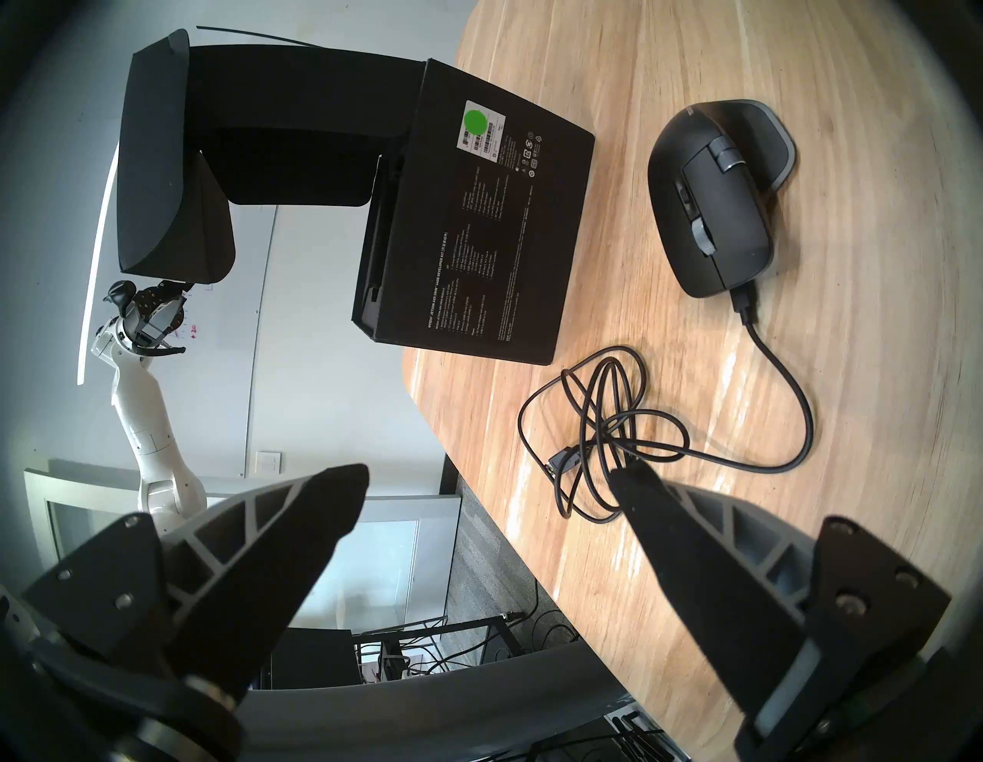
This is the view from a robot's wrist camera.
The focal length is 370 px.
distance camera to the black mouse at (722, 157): 155 mm
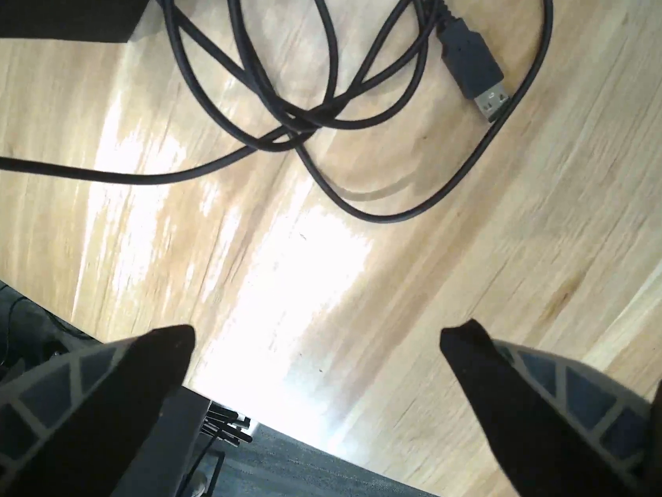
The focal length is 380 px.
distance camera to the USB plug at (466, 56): 135 mm
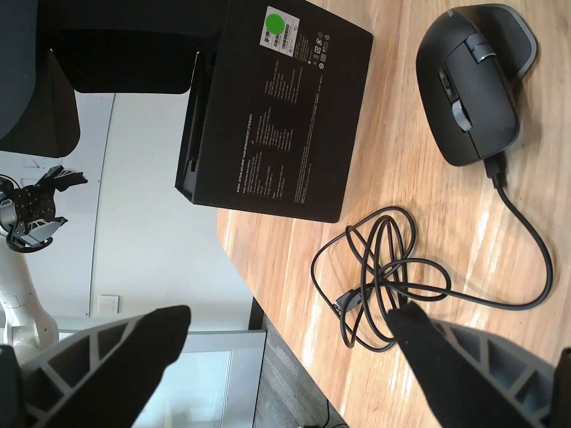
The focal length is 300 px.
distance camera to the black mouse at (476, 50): 154 mm
